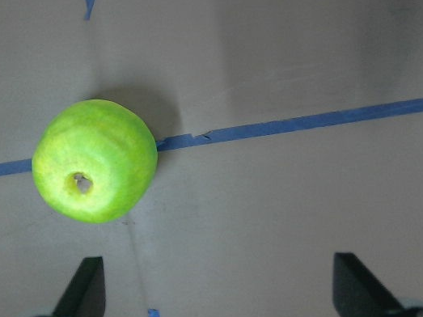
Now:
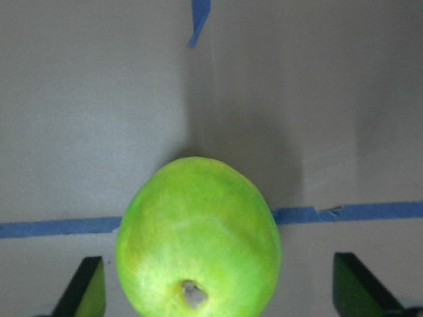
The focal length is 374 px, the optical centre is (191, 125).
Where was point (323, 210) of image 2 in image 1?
[198, 136]
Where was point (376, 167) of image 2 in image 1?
[231, 99]
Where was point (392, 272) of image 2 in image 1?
[256, 179]
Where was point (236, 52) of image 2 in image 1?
[119, 20]
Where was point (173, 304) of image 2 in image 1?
[69, 191]
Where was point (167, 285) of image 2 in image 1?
[64, 177]
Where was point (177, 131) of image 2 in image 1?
[83, 84]
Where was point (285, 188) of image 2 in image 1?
[168, 121]
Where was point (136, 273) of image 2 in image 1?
[41, 172]
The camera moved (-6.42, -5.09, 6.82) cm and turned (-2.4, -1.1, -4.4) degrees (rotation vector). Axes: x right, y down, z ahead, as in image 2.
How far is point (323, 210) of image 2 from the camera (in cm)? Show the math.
Same point in image 1: (198, 136)
Lens distortion: small
Without the rotation = (198, 136) rotated by (2.4, 1.1, 4.4) degrees = (205, 121)
Shift in x = 205 − 323 = -118 px
Pixels from centre = 205 − 191 = 14 px
Depth = (focal length × move right − pixels from centre × move ahead) / shift = (374 × (-6.42) − 14 × 6.82) / (-118) = (-2401.08 − 95.48) / (-118) = -2496.56 / (-118) = 21.2 cm
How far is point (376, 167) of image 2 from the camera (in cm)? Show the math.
Same point in image 1: (231, 99)
Lens distortion: small
Without the rotation = (231, 99) rotated by (2.4, 1.1, 4.4) degrees = (241, 87)
Shift in x = 241 − 376 = -135 px
Pixels from centre = 241 − 191 = 50 px
Depth = (focal length × move right − pixels from centre × move ahead) / shift = (374 × (-6.42) − 50 × 6.82) / (-135) = (-2401.08 − 341) / (-135) = -2742.08 / (-135) = 20.3 cm
